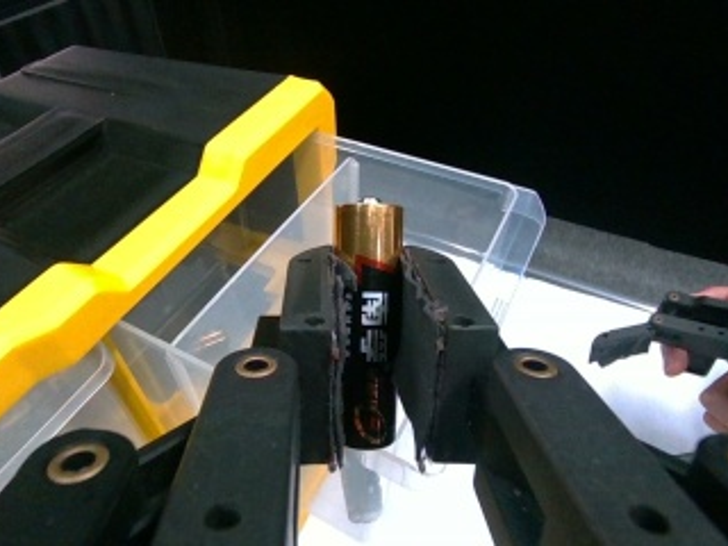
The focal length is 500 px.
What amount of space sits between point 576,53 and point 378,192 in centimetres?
111.7

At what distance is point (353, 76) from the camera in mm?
1393

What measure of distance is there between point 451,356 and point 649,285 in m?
1.401

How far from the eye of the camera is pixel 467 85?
1276 mm

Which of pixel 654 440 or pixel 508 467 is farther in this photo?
pixel 654 440

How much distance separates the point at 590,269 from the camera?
133.1 cm

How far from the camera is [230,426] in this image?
2.27 inches

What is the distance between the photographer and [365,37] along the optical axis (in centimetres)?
130.9

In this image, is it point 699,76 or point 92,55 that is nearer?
point 92,55

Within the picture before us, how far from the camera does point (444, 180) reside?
0.196 metres

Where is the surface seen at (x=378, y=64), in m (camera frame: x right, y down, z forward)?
(0.038, -0.563, 1.342)

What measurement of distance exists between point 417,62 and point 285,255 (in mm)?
1242

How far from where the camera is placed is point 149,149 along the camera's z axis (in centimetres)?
17.9

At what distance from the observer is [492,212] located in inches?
7.64

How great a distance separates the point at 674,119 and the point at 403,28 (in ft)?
2.142

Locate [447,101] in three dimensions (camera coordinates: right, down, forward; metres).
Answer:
(0.217, -0.455, 1.329)

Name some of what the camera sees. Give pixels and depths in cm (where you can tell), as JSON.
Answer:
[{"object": "open clear drawer", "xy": [431, 214]}, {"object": "battery", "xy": [367, 331], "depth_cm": 9.3}]

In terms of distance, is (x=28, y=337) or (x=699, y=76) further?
(x=699, y=76)
